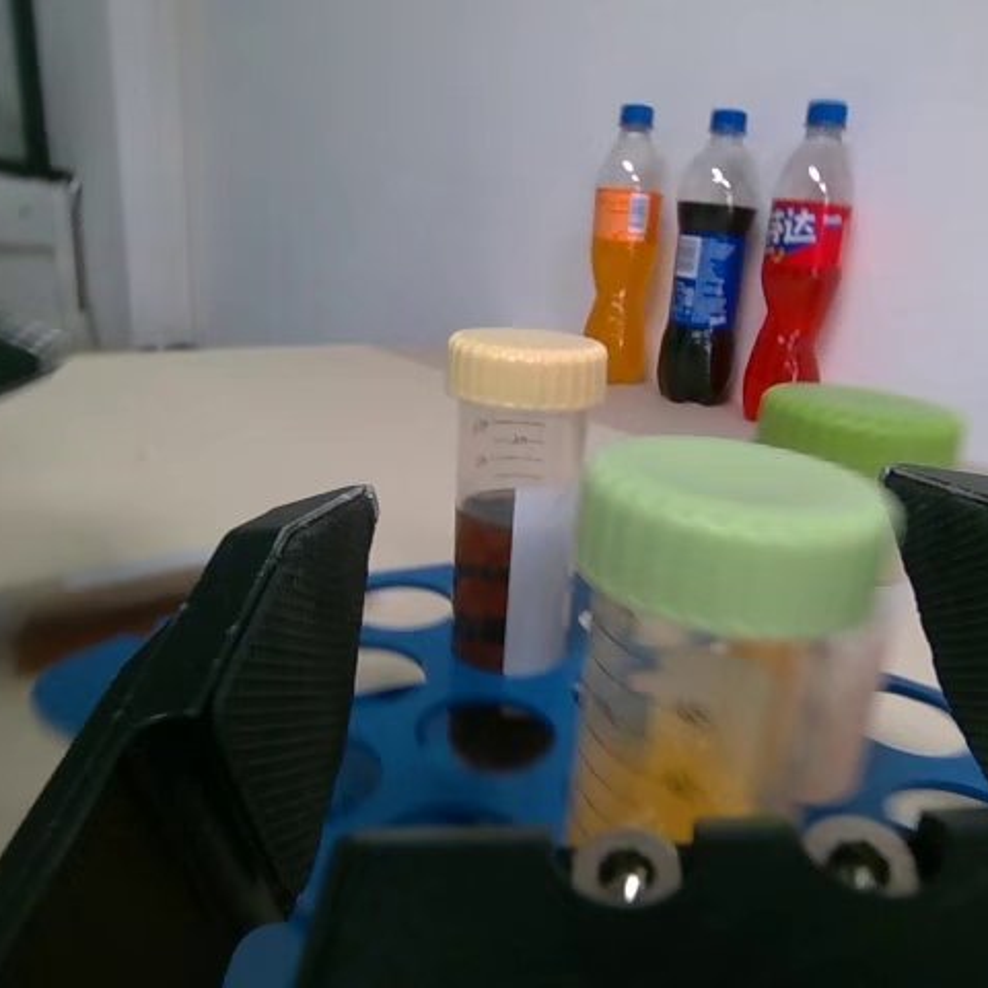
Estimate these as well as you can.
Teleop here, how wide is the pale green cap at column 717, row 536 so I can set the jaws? 0.032 m
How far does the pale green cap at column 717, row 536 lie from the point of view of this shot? 0.079 m
